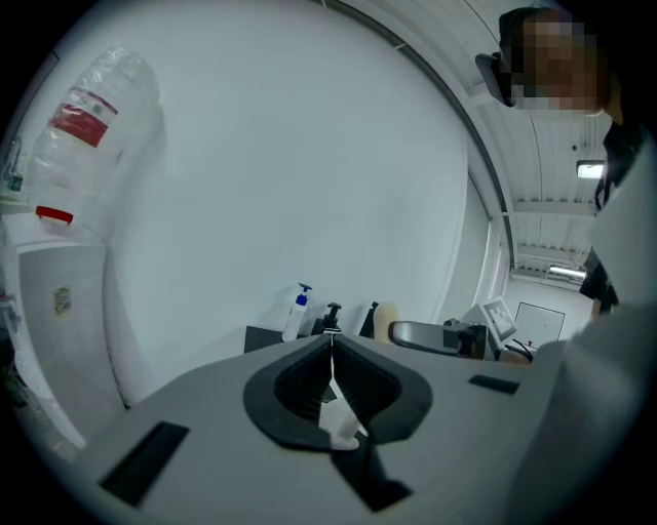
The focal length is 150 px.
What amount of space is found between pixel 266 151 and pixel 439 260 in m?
0.946

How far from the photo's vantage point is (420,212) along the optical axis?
0.655m

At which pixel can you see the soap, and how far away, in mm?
(386, 321), 160 mm

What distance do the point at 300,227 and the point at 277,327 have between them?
311mm

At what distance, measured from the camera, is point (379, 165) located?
53.3 centimetres

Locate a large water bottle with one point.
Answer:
(88, 133)

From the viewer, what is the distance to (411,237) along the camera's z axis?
0.638 metres

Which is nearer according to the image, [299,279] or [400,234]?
[299,279]

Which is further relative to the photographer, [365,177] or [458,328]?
[365,177]

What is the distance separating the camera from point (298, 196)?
0.427m

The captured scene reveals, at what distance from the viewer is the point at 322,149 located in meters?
0.440

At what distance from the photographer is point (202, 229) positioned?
1.093ft

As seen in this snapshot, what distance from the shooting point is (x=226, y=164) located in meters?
0.335

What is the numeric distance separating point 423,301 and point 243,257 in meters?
0.841

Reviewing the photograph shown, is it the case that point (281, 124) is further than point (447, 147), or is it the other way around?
point (447, 147)

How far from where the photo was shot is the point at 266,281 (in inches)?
16.35

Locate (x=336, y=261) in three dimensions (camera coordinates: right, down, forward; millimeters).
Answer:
(21, 8, 498)

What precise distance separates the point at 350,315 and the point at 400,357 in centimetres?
50.2

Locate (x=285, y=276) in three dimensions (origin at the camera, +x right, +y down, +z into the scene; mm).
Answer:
(-126, 49, 437)
